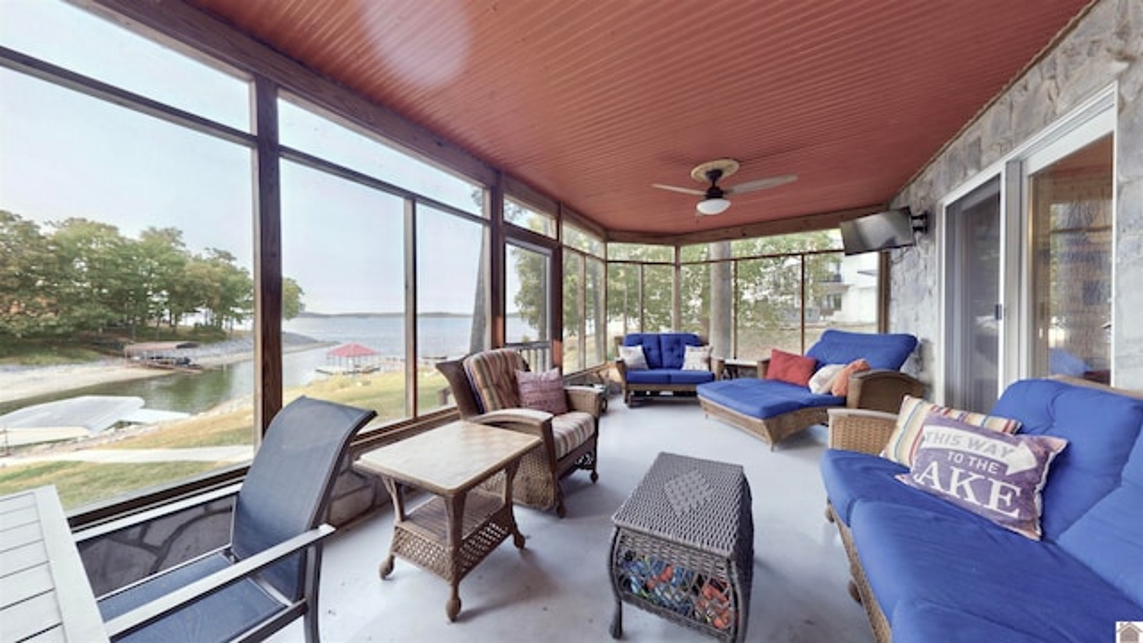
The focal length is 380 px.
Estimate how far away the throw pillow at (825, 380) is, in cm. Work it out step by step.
Edge pixels: (810, 391), (846, 365)
Physical size: about 43.2 cm
Apparent size = sqrt((846 - 810)^2 + (391 - 365)^2) = 44 px
Distance = focal length * physical size / apparent size = 380 * 43.2 / 44 = 373.1 cm
